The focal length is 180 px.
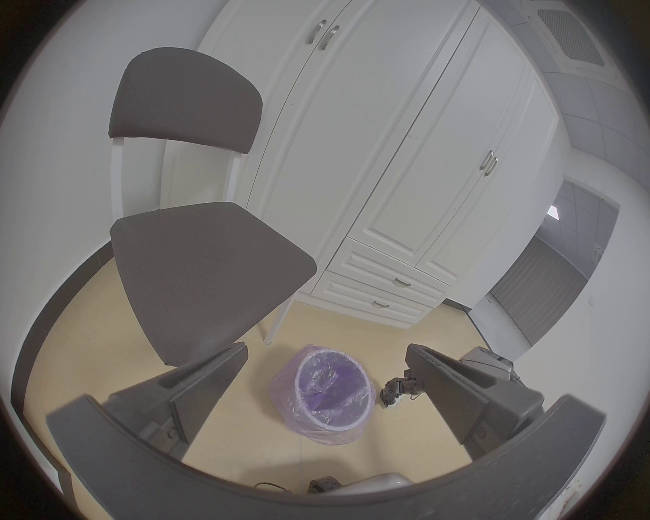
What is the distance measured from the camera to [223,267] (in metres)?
0.290

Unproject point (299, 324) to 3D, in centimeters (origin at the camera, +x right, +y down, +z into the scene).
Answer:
(-12.2, 30.3, 81.0)

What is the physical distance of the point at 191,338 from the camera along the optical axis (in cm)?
17.4

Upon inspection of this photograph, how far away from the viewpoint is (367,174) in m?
0.568

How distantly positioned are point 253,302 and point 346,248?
52.6 cm

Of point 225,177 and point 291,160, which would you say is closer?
point 225,177

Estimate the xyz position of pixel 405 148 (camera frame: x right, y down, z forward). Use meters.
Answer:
(0.281, -0.395, 0.513)

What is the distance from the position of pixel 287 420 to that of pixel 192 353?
355 millimetres

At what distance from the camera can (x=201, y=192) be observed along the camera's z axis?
555 mm

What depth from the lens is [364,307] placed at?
3.172 feet

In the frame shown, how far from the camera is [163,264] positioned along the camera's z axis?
22.6 centimetres

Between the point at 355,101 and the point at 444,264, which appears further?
the point at 444,264

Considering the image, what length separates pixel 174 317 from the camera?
18.0cm

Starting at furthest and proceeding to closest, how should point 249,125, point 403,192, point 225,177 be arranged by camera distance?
point 403,192, point 225,177, point 249,125

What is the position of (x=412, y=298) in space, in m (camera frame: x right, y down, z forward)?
(0.509, 0.215, 0.943)

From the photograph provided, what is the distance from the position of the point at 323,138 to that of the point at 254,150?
0.764ft

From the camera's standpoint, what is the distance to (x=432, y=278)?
867 millimetres

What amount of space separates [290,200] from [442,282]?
3.025 ft

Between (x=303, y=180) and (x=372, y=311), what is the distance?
0.804 metres

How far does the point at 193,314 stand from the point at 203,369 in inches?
7.56

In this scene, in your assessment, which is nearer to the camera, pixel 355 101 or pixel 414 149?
pixel 355 101

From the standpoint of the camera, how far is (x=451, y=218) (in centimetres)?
67.2

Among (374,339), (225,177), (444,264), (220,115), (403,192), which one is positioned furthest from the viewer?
(374,339)
